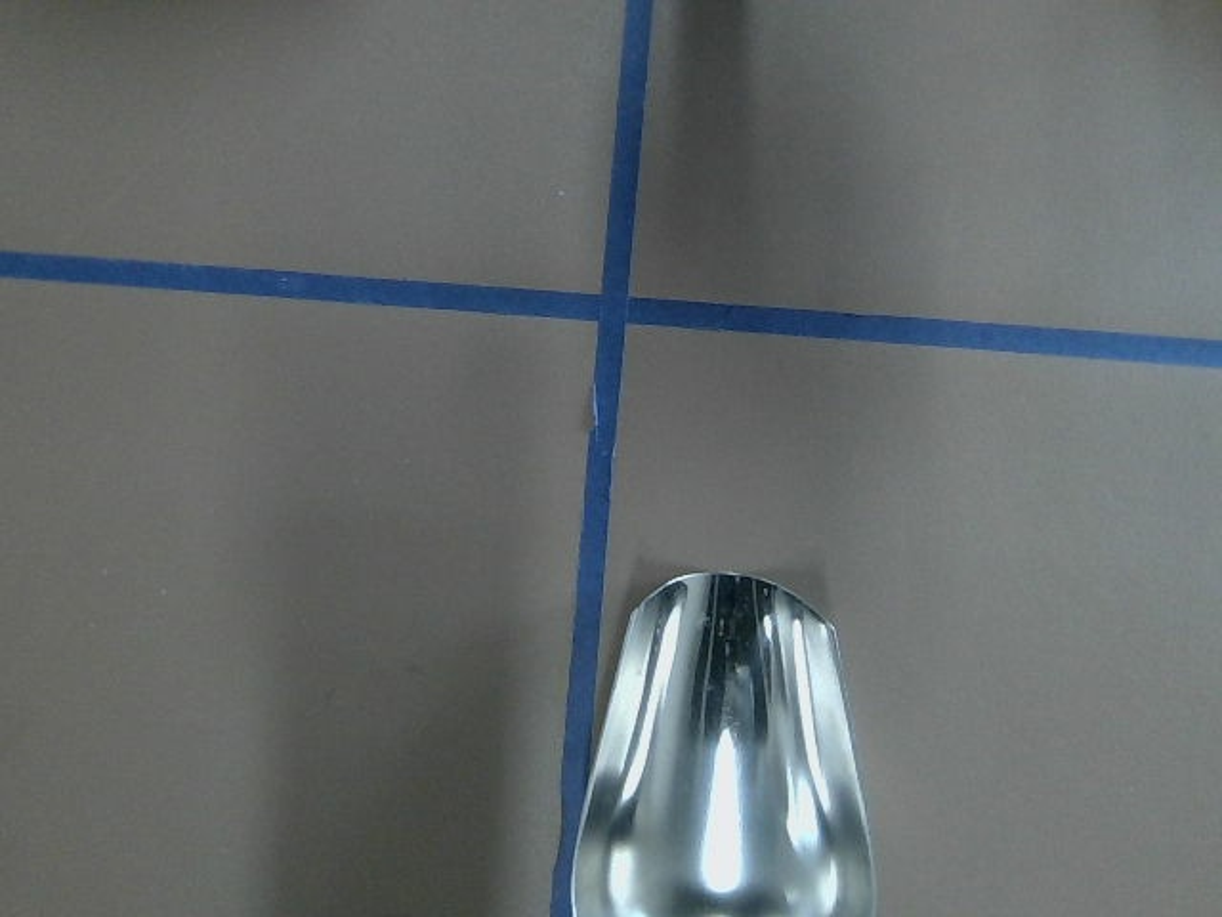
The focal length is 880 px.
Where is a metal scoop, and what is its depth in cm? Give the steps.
Position in the image: (734, 767)
Edges: (596, 745), (852, 745)
Size in the image = 852 - 596 = 256 px
Real size ~ 9.2 cm
Depth = focal length * real size / size in the image = 880 * 9.2 / 256 = 31.6 cm
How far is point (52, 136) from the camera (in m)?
0.335
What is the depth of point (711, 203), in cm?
33.4
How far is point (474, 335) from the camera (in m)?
0.334
